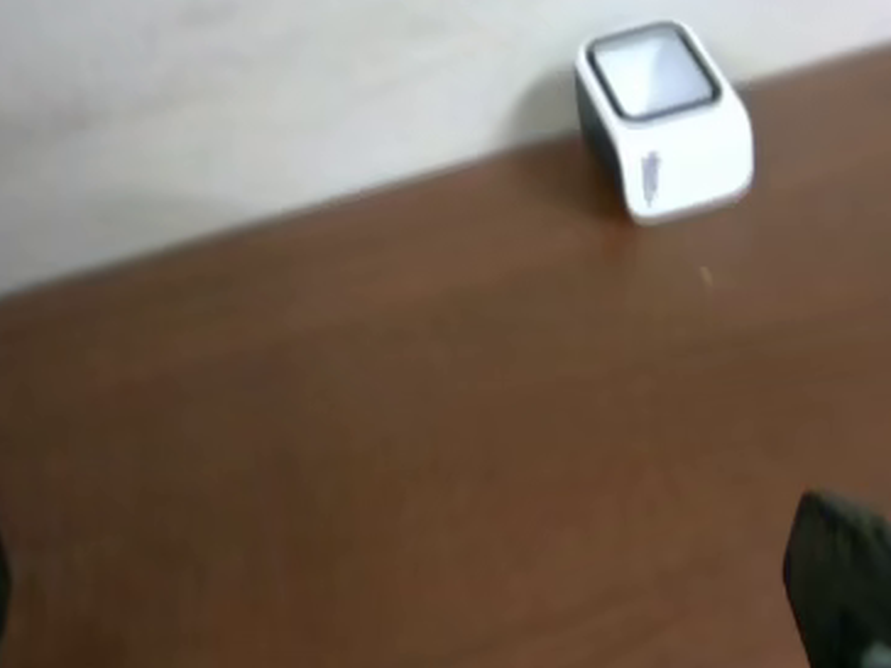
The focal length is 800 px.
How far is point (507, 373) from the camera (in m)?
0.463
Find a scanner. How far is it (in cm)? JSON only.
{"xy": [669, 118], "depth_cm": 51.7}
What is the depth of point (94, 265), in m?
0.648
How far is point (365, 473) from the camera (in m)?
0.430
